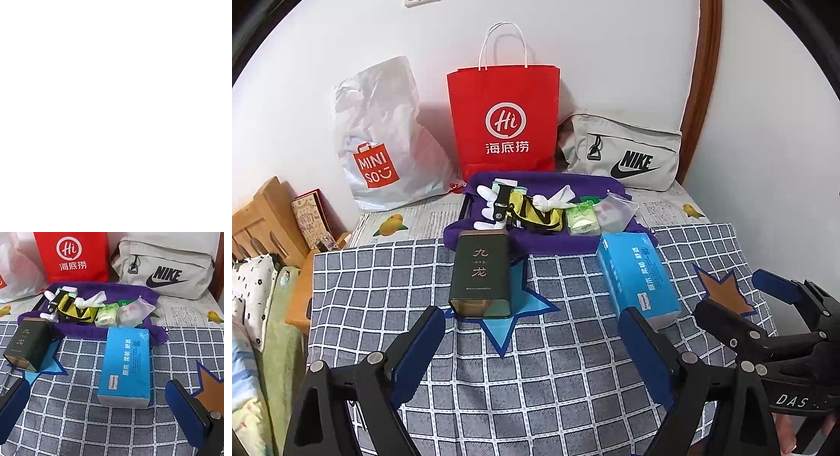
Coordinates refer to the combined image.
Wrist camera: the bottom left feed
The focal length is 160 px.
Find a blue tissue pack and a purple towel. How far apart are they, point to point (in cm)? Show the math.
Blue tissue pack: at (125, 365), depth ≈ 27.5 cm
Purple towel: at (110, 289), depth ≈ 51.1 cm
Gap across the image ≈ 20.4 cm
Depth gap = 51.1 - 27.5 = 23.6 cm
Straight-line distance = √(gap across the image² + depth gap²) = √(20.4² + 23.6²) = 31.2 cm
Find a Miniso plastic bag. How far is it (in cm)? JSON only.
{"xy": [1, 261], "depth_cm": 41.4}
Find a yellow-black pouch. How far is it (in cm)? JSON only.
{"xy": [76, 311], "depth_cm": 42.8}
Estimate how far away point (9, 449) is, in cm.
22.4
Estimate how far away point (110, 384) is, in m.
0.256
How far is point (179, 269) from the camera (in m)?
0.430
